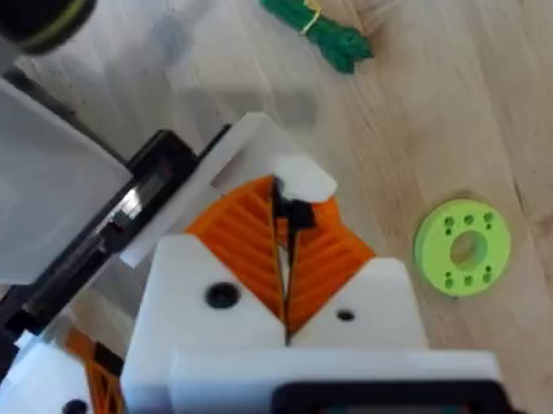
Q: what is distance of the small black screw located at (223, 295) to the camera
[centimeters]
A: 13.9 centimeters.
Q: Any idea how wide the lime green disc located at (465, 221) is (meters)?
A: It measures about 0.087 meters.
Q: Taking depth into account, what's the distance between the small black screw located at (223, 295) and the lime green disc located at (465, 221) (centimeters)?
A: I'd say 33.8 centimeters.
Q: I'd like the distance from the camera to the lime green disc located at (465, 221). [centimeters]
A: Maybe 42.0 centimeters.
